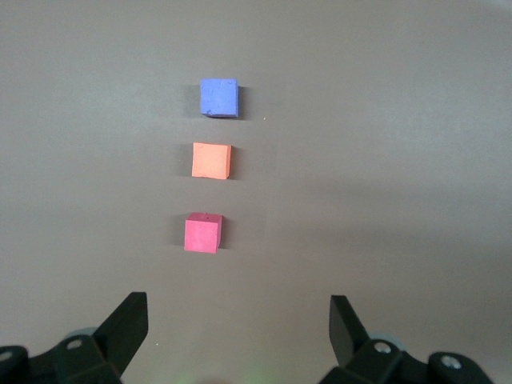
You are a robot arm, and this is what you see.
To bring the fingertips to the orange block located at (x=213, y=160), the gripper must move 70 mm to the left, 90 mm up and 388 mm forward.
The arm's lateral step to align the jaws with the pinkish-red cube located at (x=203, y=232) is 91 mm to the left.
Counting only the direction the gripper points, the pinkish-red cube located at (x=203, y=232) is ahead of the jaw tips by 403 mm.
